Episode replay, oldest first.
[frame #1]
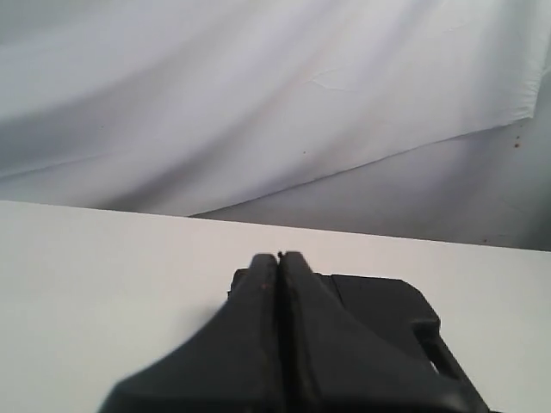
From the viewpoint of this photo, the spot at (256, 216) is 1002 mm away.
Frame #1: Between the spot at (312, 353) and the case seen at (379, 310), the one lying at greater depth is the case seen at (379, 310).
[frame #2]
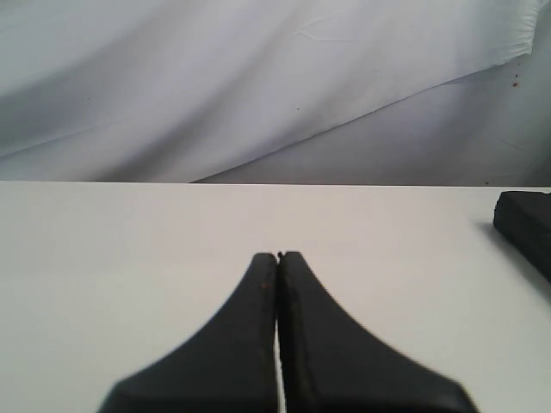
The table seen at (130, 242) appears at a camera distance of 531 mm.
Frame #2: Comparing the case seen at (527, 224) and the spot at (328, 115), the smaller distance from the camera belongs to the case seen at (527, 224).
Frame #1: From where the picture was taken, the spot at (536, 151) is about 1033 mm away.
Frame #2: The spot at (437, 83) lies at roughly 969 mm from the camera.
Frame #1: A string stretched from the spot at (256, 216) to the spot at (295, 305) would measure 917 mm.
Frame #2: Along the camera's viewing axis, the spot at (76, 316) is 410 mm out.
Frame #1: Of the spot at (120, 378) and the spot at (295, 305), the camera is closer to the spot at (295, 305).
